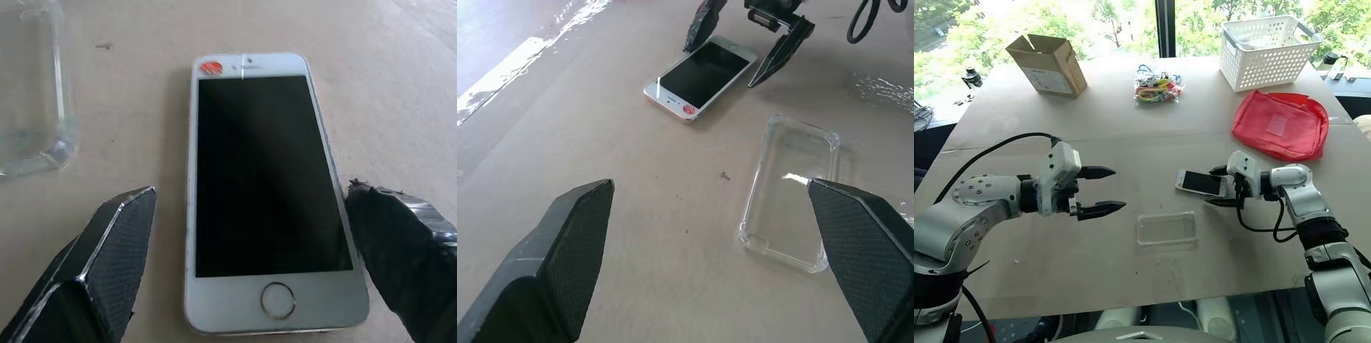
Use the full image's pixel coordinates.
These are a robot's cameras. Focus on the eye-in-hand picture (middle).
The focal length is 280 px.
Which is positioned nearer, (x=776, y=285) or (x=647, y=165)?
(x=776, y=285)

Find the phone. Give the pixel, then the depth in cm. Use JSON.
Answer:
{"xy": [704, 74], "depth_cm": 26.6}

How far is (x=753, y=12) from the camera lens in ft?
0.873

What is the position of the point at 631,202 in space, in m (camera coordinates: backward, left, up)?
(-0.201, 0.038, -0.022)

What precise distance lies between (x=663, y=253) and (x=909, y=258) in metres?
0.141

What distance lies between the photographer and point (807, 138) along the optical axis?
23.8 cm

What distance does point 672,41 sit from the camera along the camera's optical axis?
29.3 cm

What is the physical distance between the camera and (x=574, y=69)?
26.6cm

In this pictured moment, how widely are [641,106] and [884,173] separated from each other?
208 mm

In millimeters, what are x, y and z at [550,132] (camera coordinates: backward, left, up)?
(-225, 108, 32)

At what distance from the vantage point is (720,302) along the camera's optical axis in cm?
16.6

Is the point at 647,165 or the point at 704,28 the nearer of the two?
the point at 647,165

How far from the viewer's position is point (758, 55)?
295mm

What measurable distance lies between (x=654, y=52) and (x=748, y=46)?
10.1 centimetres

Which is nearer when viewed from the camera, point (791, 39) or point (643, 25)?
point (791, 39)

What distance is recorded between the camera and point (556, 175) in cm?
20.5

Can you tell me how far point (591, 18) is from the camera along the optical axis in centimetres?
31.1

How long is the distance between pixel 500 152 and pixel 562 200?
176mm
